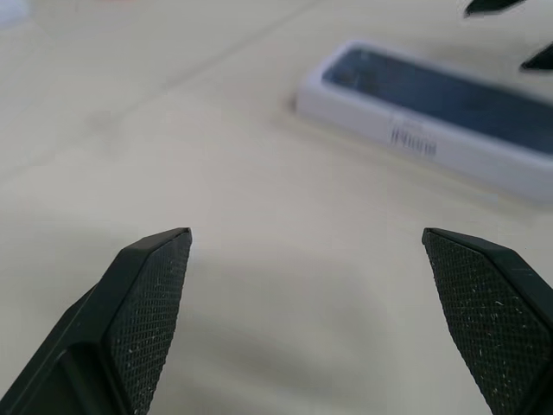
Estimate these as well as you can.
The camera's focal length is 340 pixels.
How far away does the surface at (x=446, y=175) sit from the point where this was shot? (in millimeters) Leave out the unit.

221

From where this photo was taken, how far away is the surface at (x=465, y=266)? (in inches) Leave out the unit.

3.2

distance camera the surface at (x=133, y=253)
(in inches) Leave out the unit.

3.0

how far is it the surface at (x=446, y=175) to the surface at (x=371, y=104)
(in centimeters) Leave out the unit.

6.9

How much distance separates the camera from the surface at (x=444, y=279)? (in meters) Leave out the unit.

0.091

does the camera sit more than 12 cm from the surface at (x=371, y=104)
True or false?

True.

